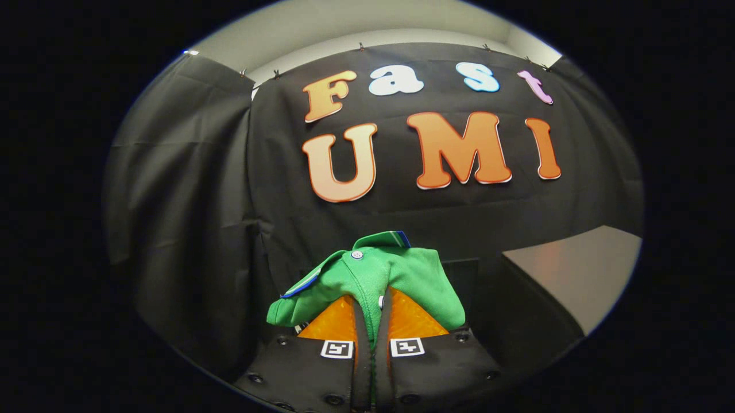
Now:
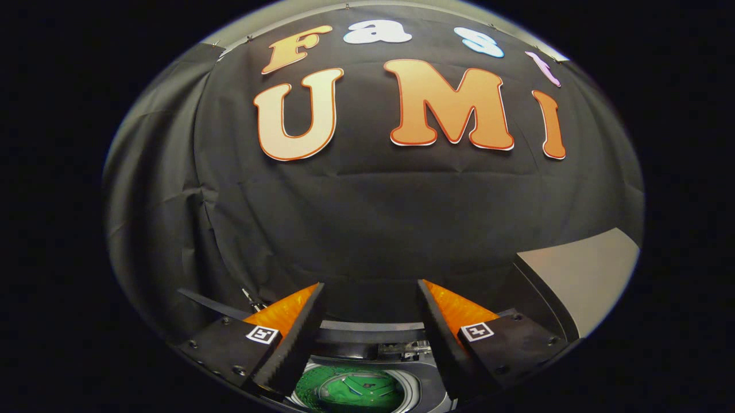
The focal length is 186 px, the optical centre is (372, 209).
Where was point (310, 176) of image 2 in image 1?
[357, 214]
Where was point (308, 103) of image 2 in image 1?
[352, 154]
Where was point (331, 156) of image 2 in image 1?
[373, 198]
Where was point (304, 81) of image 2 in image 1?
[346, 134]
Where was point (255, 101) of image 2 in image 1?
[303, 147]
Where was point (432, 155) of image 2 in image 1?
[448, 194]
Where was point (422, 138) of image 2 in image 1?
[440, 182]
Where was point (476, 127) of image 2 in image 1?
[480, 166]
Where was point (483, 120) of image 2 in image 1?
[485, 160]
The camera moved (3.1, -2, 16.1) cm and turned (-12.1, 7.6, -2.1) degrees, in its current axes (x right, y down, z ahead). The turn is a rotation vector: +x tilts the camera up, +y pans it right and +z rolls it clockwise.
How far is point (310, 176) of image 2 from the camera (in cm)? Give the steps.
Match in image 1: (357, 214)
Lens distortion: too large to triangulate
Estimated depth: about 49.0 cm
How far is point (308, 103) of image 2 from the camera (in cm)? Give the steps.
Match in image 1: (352, 154)
Lens distortion: too large to triangulate
Estimated depth: about 42.0 cm
